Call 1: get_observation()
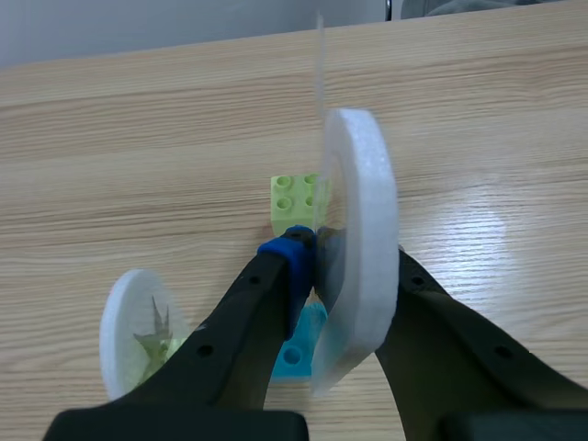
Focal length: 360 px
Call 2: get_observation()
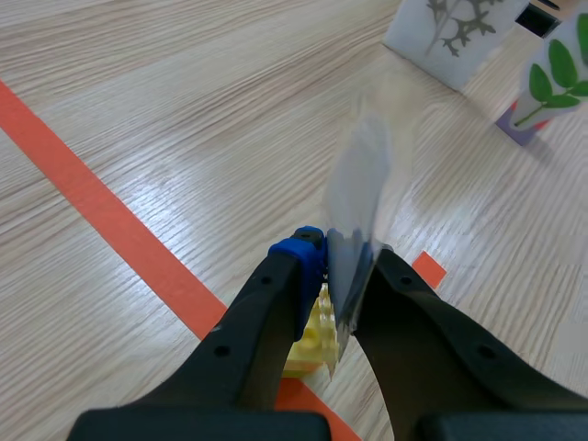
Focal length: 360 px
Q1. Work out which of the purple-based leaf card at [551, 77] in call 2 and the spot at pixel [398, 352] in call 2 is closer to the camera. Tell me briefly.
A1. The spot at pixel [398, 352] in call 2.

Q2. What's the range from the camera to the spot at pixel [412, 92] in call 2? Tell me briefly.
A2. Approximately 0.324 metres.

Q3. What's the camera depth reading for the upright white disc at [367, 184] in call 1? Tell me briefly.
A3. Maybe 0.092 metres.

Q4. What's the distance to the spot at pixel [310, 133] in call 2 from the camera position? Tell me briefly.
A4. About 0.271 metres from the camera.

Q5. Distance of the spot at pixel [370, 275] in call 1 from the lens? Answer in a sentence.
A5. It's 0.091 metres away.

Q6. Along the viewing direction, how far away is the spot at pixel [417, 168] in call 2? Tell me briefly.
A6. Estimated at 0.278 metres.

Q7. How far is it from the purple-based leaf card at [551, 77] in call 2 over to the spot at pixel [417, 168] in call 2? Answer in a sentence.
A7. My estimate is 0.132 metres.

